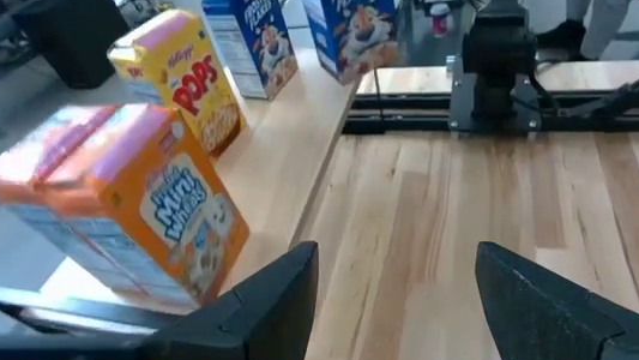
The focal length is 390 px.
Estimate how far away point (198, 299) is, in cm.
25.9
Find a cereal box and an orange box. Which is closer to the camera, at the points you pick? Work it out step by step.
Cereal box: pixel (163, 57), depth: about 31.1 cm
Orange box: pixel (13, 175), depth: about 20.7 cm
Comparison: 20.7 < 31.1
Closer: orange box
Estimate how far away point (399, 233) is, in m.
0.476
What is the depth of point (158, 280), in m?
0.242
